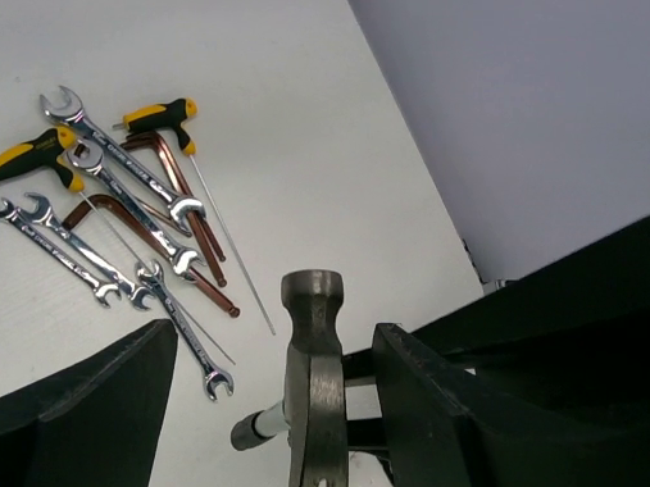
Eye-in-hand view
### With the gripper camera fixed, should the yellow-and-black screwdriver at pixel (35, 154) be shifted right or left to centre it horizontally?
right

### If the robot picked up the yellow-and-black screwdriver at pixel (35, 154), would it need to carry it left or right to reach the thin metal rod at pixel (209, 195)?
right

